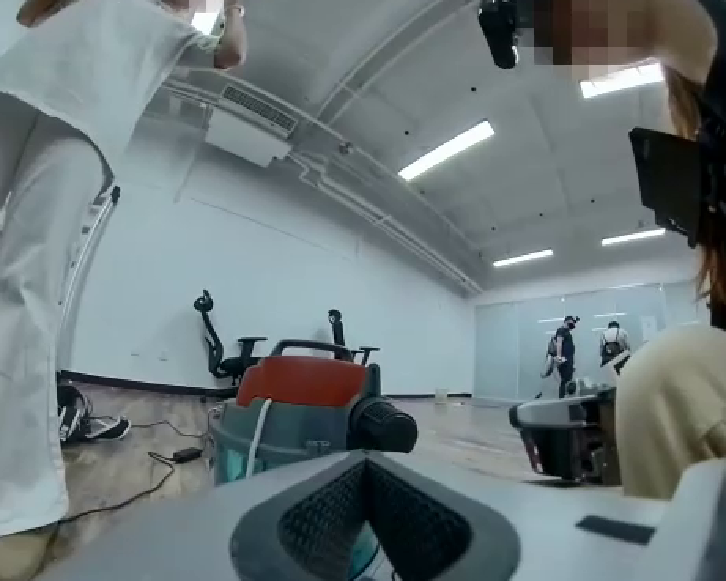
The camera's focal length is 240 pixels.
the vacuum cleaner near (x=309, y=399) distance from viewpoint (m): 0.3
